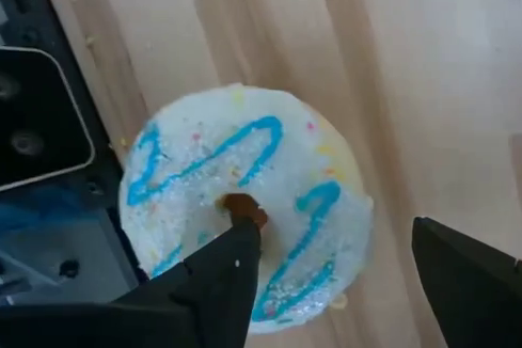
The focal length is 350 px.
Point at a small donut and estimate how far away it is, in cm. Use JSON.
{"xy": [237, 140], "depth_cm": 9.5}
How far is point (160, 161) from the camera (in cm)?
10.0
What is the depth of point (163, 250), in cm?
10.6
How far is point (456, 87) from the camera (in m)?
0.11
